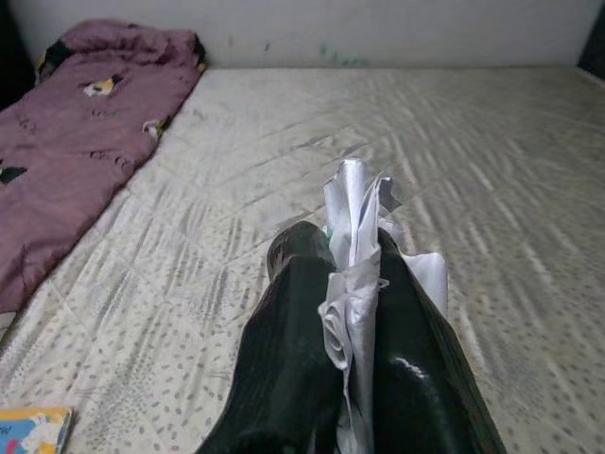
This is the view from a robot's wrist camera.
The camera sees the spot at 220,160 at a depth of 81 cm.
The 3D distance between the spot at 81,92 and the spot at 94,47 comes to 23 cm.
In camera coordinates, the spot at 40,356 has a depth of 47 cm.
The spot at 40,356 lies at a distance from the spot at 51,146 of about 52 cm.
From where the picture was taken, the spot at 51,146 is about 81 cm away.
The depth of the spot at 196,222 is 66 cm.
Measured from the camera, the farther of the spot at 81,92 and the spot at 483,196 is the spot at 81,92.
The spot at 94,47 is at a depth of 116 cm.
